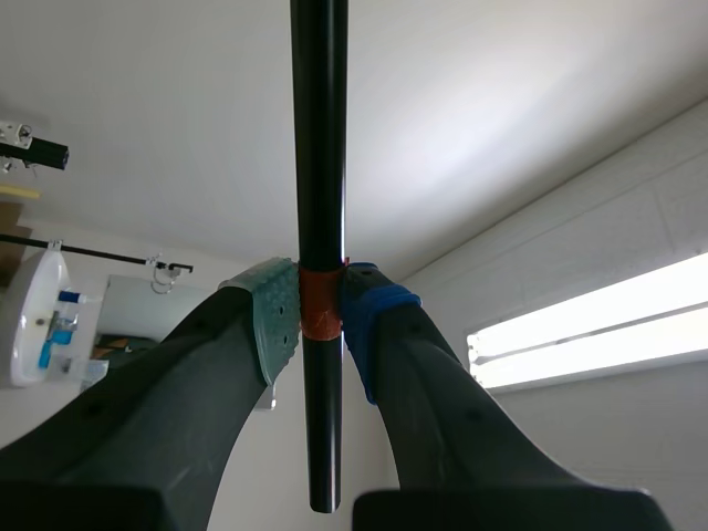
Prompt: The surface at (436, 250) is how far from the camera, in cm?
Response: 242.8

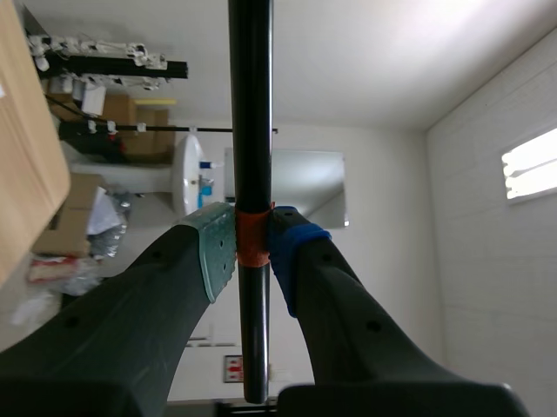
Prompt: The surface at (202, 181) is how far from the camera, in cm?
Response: 245.9

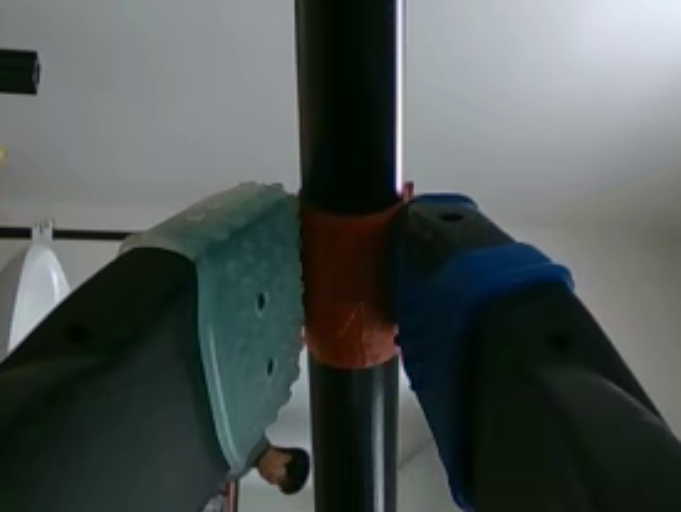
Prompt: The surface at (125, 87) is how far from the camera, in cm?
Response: 216.1

